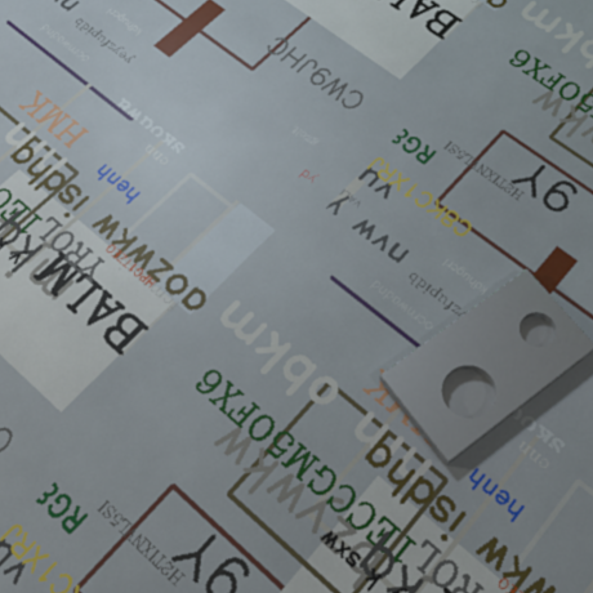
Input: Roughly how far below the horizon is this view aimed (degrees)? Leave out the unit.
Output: 67
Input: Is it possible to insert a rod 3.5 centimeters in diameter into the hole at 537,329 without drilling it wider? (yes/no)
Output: No
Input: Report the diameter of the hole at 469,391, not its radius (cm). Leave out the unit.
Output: 2.7
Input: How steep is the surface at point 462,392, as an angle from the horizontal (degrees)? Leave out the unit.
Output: 0
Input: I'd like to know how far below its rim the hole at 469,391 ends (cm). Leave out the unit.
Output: 0.7
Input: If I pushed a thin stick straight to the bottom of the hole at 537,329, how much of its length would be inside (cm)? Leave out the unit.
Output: 0.6
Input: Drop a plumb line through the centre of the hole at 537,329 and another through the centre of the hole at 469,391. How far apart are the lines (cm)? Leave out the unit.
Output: 4.8
